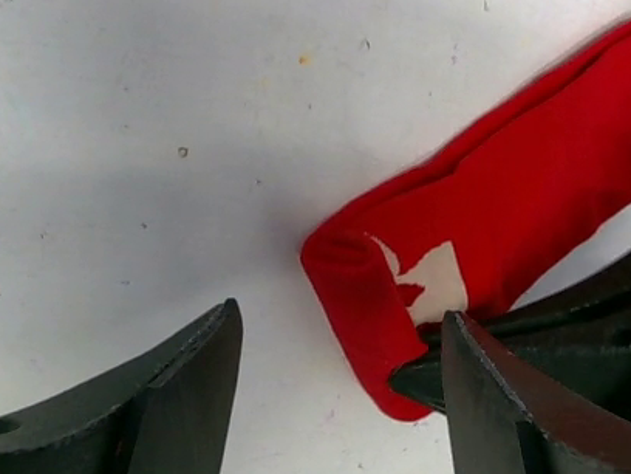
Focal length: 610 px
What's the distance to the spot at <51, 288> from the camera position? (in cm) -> around 16.5 centimetres
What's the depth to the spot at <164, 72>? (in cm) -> around 15.9 centimetres
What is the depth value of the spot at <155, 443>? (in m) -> around 0.092 metres
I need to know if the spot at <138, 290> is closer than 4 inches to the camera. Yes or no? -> no
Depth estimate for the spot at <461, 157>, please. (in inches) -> around 8.7 inches
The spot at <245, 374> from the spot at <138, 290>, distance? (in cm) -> around 5.1 centimetres
